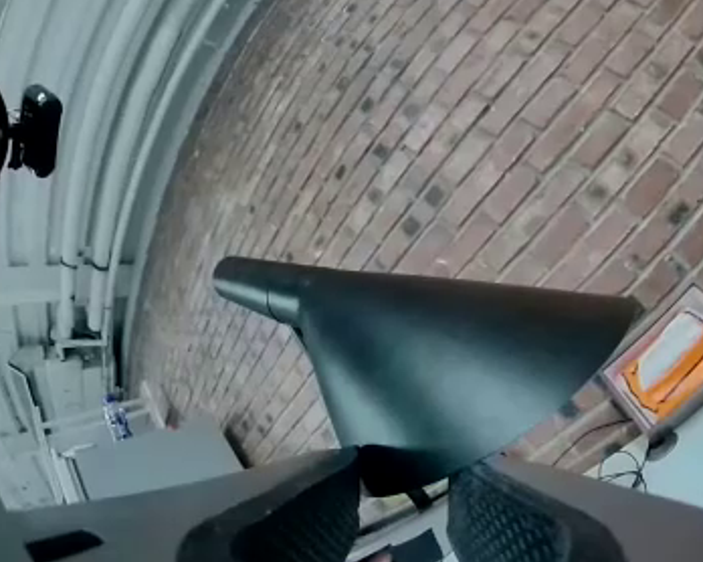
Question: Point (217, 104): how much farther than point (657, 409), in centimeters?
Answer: My estimate is 86.4 centimetres.

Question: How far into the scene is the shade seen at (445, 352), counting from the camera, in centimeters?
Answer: I'd estimate 10.4 centimetres.

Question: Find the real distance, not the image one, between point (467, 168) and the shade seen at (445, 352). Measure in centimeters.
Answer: Somewhere around 52.1 centimetres.

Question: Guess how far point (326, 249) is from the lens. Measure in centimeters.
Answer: 74.5 centimetres.

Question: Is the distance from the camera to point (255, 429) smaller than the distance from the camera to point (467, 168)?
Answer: No

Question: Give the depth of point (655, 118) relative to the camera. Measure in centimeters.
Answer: Looks like 32.2 centimetres.

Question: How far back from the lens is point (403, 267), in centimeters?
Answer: Close to 61.6 centimetres.

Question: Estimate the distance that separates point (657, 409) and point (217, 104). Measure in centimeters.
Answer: Close to 152.2 centimetres.

